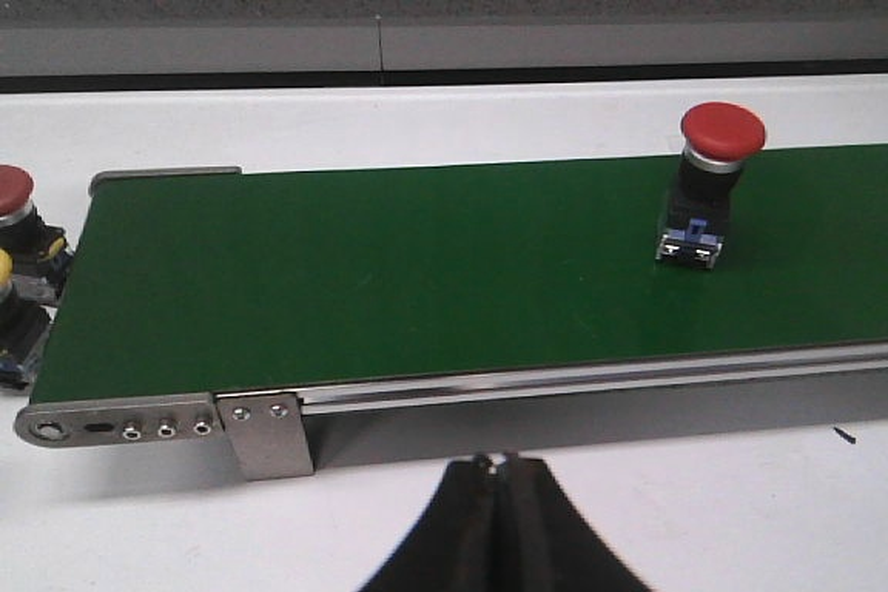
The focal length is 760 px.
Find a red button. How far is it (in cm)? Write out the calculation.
Pixel: (725, 131)
Opposite edges: (683, 131), (765, 131)
Span in pixels = 765 - 683 = 82 px
Physical span ≈ 3.6 cm
Distance from the camera = focal length × physical span / span in pixels = 760 × 3.6 / 82 = 33.4 cm
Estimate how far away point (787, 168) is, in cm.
45.0
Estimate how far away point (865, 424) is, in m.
0.42
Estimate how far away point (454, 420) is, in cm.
40.9
